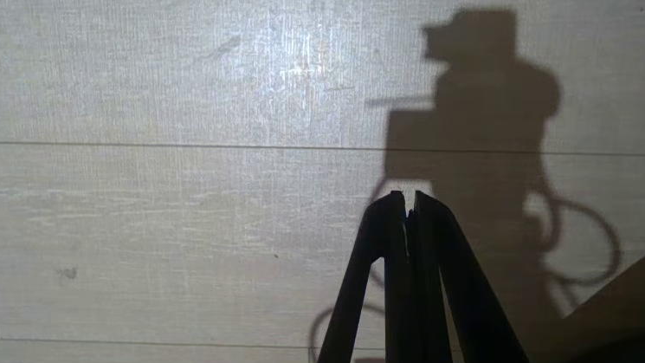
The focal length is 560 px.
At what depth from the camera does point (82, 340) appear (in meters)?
0.56

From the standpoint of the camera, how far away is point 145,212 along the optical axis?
0.53 metres

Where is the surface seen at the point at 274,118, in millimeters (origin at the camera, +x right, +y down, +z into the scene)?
(-40, -54, 499)

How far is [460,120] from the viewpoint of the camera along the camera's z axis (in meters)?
0.49

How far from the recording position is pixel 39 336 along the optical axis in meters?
0.56

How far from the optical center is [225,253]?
0.53 meters

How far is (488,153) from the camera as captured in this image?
49.2 cm

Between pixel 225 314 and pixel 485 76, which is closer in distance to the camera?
pixel 485 76

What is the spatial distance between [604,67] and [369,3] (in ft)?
0.67

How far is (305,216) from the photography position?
0.52 metres

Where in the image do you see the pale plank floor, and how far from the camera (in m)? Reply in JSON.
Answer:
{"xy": [105, 220], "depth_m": 0.531}

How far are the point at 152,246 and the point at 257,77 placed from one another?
0.19 metres

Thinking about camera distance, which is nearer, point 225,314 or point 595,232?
point 595,232

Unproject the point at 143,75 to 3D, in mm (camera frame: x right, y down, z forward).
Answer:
(-152, -89, 500)

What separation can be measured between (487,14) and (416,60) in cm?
6.8

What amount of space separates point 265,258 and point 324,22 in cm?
21.6

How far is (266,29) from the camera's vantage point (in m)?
0.48

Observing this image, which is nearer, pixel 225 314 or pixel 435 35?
pixel 435 35
